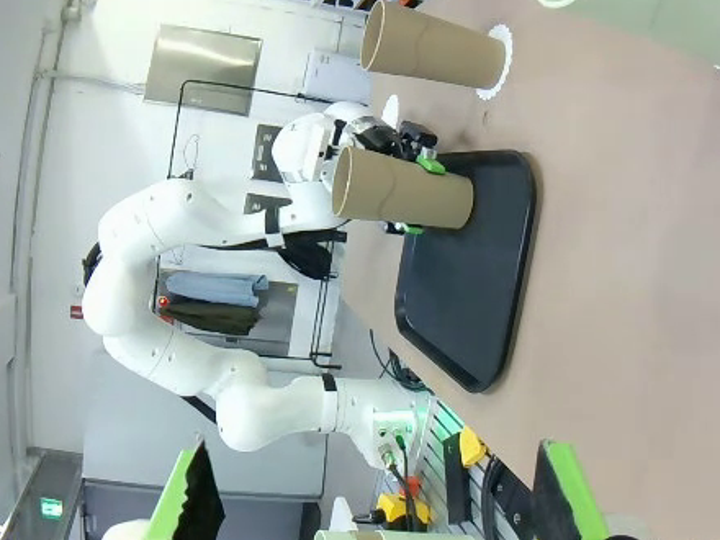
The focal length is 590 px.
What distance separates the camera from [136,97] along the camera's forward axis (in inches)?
155.64

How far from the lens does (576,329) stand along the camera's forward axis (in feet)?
1.594

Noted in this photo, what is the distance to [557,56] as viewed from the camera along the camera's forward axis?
0.553 m

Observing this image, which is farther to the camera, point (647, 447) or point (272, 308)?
point (272, 308)

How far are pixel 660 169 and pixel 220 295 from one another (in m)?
3.850

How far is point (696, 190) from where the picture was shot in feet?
1.202

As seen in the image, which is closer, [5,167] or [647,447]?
[647,447]

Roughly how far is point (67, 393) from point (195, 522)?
454.7cm

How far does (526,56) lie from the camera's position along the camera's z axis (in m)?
0.618

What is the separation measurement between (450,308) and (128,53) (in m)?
3.966

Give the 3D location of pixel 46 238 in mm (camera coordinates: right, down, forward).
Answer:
(-2239, -243, 3875)

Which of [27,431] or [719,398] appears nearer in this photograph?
[719,398]

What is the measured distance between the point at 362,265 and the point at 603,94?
71.5 centimetres

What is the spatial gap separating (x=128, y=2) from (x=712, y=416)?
4.505m

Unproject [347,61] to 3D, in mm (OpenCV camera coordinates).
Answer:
(-92, -1554, 4273)

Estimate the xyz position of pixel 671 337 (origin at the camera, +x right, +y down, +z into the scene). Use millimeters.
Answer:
(217, 46, 375)

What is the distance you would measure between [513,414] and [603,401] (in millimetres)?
139

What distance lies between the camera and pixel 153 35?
3931 mm

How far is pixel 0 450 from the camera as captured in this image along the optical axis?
364.6 centimetres

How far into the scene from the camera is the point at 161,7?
392.6cm

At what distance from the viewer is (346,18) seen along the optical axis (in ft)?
14.043

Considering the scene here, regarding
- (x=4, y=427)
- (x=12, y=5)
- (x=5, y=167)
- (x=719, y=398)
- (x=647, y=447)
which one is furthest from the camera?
(x=4, y=427)

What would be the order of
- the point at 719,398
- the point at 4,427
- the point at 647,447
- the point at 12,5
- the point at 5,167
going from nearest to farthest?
1. the point at 719,398
2. the point at 647,447
3. the point at 12,5
4. the point at 5,167
5. the point at 4,427
